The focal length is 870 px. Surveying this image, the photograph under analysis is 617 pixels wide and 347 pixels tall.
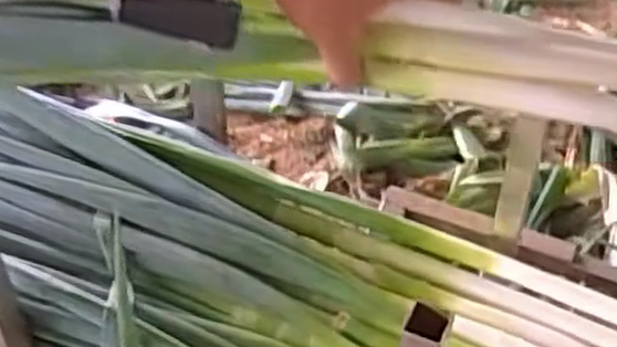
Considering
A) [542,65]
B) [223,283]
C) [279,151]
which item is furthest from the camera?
[279,151]

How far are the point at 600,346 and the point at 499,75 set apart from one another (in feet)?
1.159

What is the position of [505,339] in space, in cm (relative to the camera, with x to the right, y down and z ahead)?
(17.8, 15.0, 77.6)

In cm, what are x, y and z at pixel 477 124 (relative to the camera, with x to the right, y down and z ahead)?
(25.2, -7.3, 128.8)

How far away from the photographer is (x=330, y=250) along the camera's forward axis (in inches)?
33.62

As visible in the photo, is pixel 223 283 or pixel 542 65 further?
pixel 223 283

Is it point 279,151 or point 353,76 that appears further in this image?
point 279,151

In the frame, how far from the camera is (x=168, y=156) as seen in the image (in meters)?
0.882

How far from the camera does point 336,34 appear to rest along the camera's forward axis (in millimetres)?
548

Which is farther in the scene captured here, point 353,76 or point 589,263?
point 589,263

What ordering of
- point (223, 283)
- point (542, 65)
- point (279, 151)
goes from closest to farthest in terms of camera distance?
point (542, 65), point (223, 283), point (279, 151)

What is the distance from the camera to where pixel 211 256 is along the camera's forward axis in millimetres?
808

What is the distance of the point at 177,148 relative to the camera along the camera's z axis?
914mm

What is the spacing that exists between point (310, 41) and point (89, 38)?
0.141 meters

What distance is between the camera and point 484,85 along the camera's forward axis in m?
0.542

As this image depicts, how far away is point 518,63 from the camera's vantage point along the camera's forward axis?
53.0cm

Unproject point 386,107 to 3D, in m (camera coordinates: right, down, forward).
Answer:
(0.118, -0.099, 1.310)

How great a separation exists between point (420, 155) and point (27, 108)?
556mm

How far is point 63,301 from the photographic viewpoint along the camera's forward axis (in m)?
0.745

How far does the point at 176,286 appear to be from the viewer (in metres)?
0.806

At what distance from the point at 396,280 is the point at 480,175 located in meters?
0.369

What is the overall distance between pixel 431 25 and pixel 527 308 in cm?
35.7

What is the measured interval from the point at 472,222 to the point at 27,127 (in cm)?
46.0
